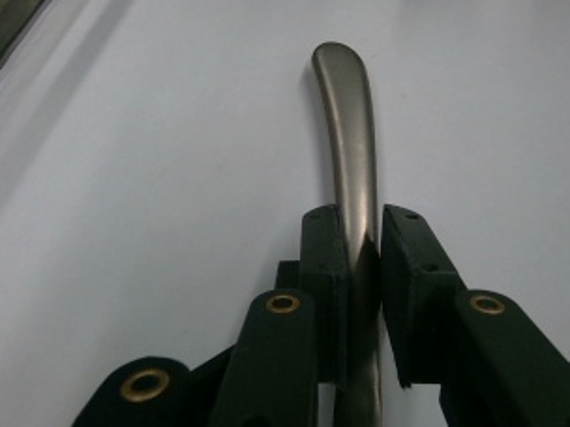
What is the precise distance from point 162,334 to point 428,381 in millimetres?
73

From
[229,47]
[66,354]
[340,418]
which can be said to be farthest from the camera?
[229,47]

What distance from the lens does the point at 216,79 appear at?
0.506 ft

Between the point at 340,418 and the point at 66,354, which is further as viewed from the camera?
the point at 66,354

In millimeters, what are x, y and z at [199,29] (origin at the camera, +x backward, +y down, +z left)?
(-166, -74, 34)

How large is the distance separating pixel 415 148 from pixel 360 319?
7.2 cm

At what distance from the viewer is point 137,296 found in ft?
0.395

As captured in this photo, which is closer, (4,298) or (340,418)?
(340,418)

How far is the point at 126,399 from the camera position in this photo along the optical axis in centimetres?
5.5

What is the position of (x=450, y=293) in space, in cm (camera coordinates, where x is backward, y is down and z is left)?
(-7.0, 1.4, -3.0)

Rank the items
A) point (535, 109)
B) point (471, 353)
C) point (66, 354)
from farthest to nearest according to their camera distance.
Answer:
1. point (535, 109)
2. point (66, 354)
3. point (471, 353)

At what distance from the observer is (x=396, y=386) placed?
9.2 centimetres

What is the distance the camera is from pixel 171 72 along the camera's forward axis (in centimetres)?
15.7

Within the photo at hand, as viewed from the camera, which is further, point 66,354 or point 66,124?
point 66,124

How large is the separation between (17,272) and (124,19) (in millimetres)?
107

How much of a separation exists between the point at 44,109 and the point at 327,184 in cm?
10.5

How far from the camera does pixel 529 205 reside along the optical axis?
12.4 cm

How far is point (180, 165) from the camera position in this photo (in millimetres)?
139

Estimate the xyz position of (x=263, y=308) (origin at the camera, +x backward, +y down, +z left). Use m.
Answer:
(-0.068, 0.016, 0.003)

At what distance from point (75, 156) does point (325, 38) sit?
101 millimetres

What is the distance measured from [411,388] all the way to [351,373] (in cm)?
2.0

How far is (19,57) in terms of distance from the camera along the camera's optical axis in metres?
0.164

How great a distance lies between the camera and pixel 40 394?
0.111 m
